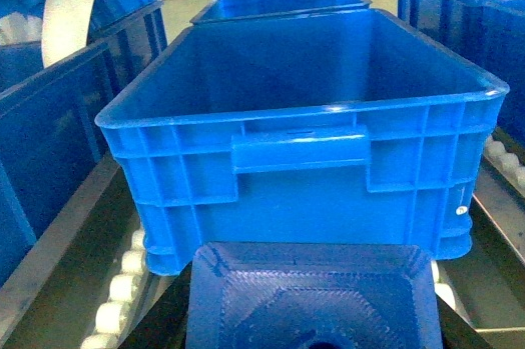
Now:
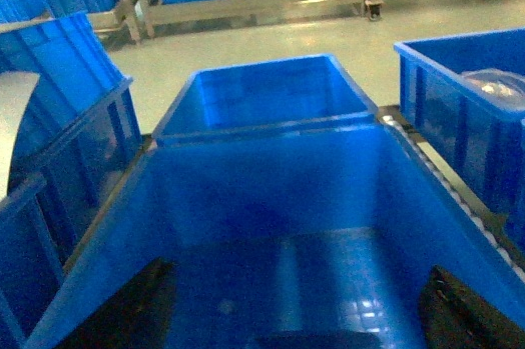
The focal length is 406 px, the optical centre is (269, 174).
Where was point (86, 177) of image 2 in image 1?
[132, 64]
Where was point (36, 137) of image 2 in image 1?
[98, 19]
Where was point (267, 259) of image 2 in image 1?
hidden
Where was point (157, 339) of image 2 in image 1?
on the gripper
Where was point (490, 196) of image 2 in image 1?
hidden
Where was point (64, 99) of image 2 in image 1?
out of view
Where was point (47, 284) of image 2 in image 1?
hidden
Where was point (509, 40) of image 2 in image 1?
out of view
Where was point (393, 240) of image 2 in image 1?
[379, 95]
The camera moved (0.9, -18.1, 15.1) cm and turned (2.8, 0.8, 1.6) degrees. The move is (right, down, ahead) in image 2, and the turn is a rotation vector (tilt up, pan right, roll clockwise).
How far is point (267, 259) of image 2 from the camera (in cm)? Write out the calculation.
In image 1: hidden, so can't triangulate
Estimated depth ~ 55.0 cm
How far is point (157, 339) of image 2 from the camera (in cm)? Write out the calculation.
In image 1: it moves with the camera, so can't triangulate
Estimated depth ~ 8.9 cm
